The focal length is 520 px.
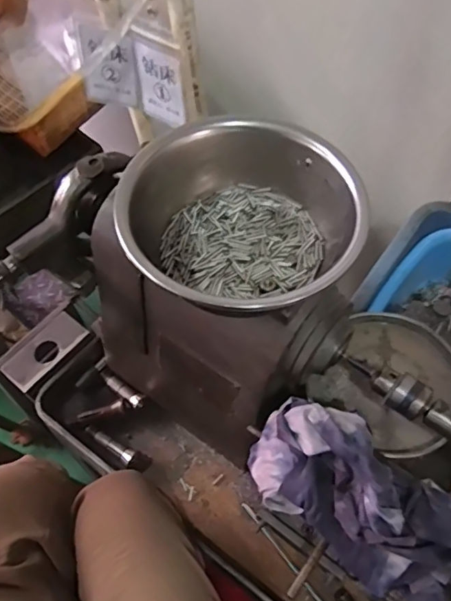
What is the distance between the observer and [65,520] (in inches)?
18.69

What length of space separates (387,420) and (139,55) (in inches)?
18.34

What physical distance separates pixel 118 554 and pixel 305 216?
337mm

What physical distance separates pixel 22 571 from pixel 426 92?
760 millimetres

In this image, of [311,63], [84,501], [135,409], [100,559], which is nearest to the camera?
[100,559]

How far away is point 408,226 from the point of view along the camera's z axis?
64.6 centimetres

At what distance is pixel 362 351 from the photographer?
51.4 cm

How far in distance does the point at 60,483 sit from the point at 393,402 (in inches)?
13.72

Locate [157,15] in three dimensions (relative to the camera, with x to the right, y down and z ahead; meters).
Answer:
(-0.067, -0.276, 0.548)

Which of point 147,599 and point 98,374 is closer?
point 147,599

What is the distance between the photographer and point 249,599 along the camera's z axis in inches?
31.33

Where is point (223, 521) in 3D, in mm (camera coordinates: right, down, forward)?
(-3, 257, 571)

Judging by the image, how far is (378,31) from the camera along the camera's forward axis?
73.9cm

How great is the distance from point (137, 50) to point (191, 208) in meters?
0.25

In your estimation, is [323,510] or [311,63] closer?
[323,510]

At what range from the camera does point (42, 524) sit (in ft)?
1.49

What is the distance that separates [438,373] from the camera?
0.50m

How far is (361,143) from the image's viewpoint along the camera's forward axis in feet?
2.86

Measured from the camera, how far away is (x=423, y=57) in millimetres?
719

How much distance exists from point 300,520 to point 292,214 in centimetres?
26.4

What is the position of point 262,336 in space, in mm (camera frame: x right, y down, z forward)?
(30, 31, 423)

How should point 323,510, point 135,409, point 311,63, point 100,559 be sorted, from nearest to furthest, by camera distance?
point 323,510 < point 100,559 < point 135,409 < point 311,63

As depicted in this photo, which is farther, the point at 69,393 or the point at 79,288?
the point at 69,393
